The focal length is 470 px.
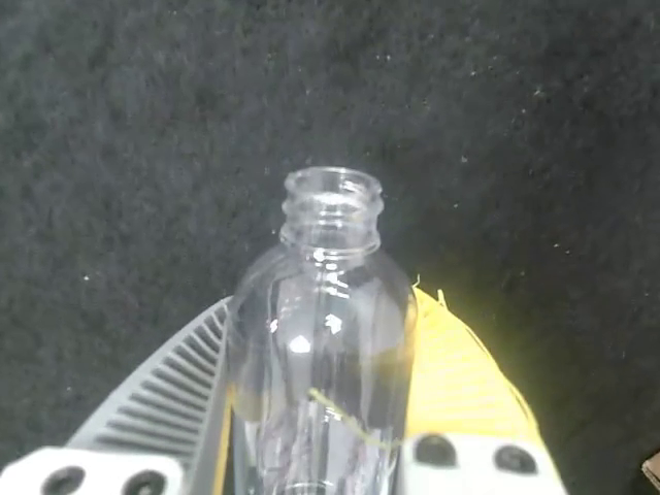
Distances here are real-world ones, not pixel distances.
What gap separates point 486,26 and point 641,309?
104mm

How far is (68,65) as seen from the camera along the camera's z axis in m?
0.118

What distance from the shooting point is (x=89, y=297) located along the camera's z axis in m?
0.139

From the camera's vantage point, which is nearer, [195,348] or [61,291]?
[195,348]

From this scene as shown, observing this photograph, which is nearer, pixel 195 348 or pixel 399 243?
pixel 195 348

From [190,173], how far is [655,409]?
176mm

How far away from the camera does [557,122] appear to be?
0.129 metres

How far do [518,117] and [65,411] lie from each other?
16.3 cm

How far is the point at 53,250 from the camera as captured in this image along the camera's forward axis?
13.4cm

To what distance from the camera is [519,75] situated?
4.92 inches

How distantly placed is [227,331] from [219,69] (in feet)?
0.216

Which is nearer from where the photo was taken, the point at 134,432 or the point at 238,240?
the point at 134,432

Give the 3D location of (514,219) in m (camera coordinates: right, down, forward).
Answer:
(0.057, -0.006, 0.138)

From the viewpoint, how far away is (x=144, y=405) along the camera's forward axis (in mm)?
87

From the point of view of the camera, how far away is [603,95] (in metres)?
0.128

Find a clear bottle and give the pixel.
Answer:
[325, 341]

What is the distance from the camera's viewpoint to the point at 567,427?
0.165m

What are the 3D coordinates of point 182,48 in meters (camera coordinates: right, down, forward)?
(-0.034, -0.048, 0.118)
